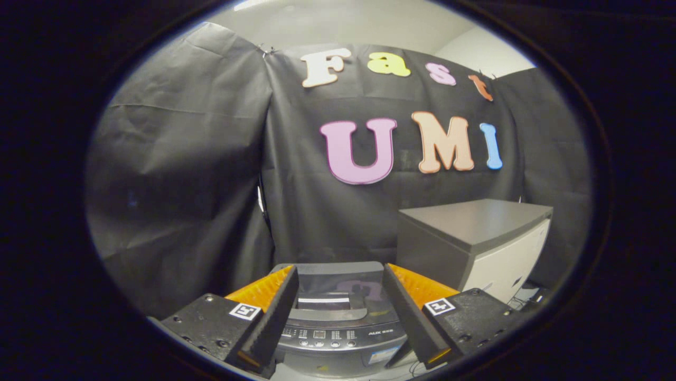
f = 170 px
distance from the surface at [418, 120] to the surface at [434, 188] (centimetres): 28.0
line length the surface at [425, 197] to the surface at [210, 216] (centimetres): 67.3
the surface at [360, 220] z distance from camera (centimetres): 56.4
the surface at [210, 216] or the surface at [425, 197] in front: surface at [210, 216]
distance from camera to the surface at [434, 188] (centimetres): 54.5
